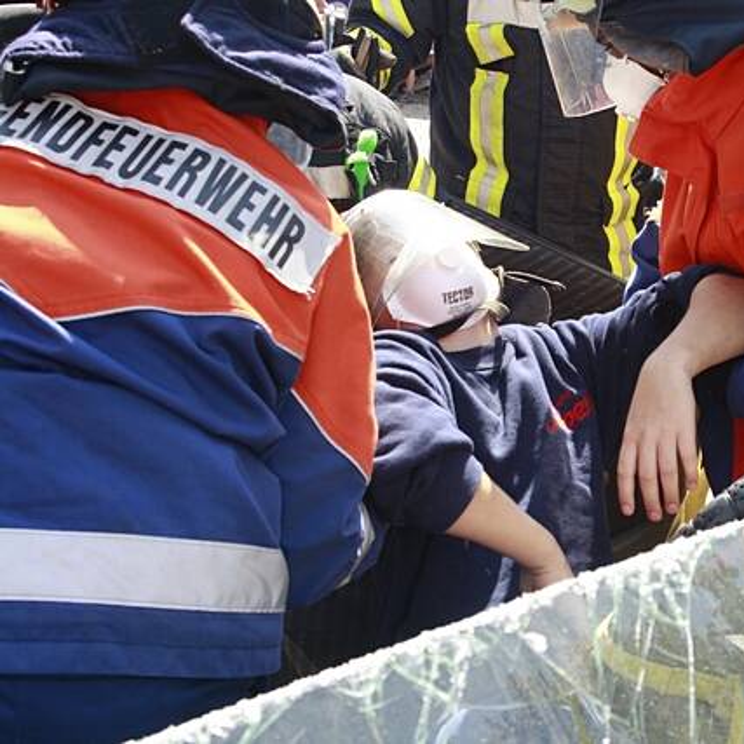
Query: At what distance from the camera does the young person in white helmet appear (m)? Just the number.
Result: 2.44
Query: At what distance from the camera does the spot at (49, 345) appear (m)? Just the number.
Result: 1.89
Query: At what distance from the camera does the spot at (403, 500) appear (m)? Just the number.
Result: 2.23
Query: At what distance from the camera does the spot at (516, 631) appear (m)? Just the number.
Result: 1.62
Query: At what distance from the camera does the spot at (704, 6) appear (m)? Just the number.
Result: 2.47
